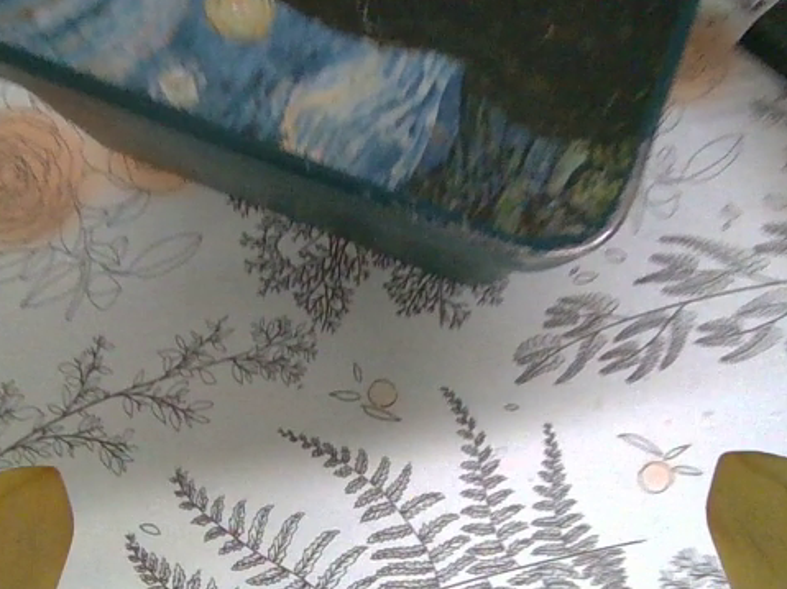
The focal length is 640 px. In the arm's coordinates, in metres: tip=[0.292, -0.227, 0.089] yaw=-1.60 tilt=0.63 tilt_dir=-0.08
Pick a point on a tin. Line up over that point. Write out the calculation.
Tin: pixel (337, 13)
Going straight down, the gripper lands at: (376, 442)
Offset right in the picture ≈ -0.007 m
Offset up in the picture ≈ 0.073 m
Picture right, in the arm's axes = (cos(yaw), sin(yaw)) = (cos(-1.60), sin(-1.60)) = (-0.029, -1.000)
Picture up, in the arm's axes = (-sin(yaw), cos(yaw)) = (1.000, -0.029)
Move = offset right × picture right + offset up × picture up = -0.007 × (-0.029, -1.000) + 0.073 × (1.000, -0.029) = (0.073, 0.005) m
Target = tip + move = (0.292, -0.227) + (0.073, 0.005) = (0.365, -0.222) m
Length of the move = √(0.073² + 0.005²) = 0.073 m
Already lined up (within 0.02 m)? 0.073 ≥ 0.02, so no
